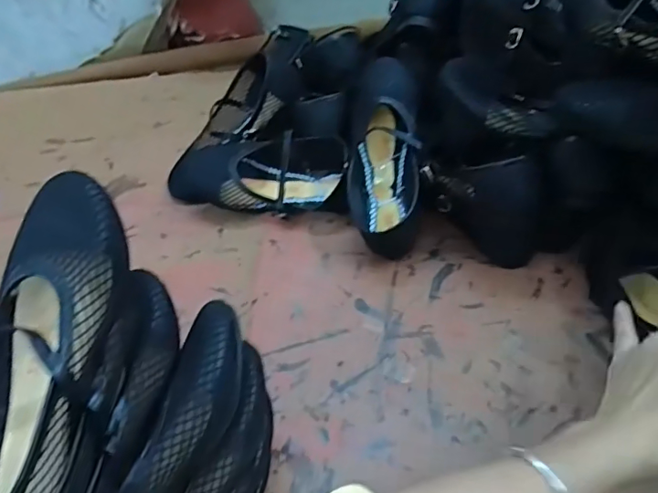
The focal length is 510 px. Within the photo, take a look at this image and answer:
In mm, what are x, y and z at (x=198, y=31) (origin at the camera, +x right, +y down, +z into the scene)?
(-245, -405, 958)

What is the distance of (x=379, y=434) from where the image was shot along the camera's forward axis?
0.439 meters

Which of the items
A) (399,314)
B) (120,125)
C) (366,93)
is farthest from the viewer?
(120,125)

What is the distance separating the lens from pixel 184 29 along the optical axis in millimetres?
944

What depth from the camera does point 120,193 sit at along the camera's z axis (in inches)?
29.44

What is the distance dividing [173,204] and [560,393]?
53.4 centimetres

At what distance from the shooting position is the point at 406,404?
458 millimetres

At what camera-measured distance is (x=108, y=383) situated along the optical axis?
32.2 cm

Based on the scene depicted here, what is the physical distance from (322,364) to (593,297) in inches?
11.32

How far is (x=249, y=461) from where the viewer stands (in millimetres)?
368

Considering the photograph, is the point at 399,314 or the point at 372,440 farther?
the point at 399,314

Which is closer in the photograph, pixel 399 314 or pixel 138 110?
pixel 399 314

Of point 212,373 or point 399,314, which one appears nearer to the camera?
point 212,373

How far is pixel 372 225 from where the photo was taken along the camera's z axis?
59.4cm

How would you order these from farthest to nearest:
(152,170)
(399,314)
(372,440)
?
(152,170) → (399,314) → (372,440)

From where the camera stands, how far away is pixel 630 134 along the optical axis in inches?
18.05

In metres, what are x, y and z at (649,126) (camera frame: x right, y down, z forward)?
(0.282, -0.106, 0.449)

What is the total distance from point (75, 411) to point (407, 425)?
268 millimetres

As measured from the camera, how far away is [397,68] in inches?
23.86

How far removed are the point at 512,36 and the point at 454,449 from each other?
1.355 feet

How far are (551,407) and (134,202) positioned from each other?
1.939 ft

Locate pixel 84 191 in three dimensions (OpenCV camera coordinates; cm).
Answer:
(-16.0, -3.6, 33.4)

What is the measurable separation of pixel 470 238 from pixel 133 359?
15.11 inches
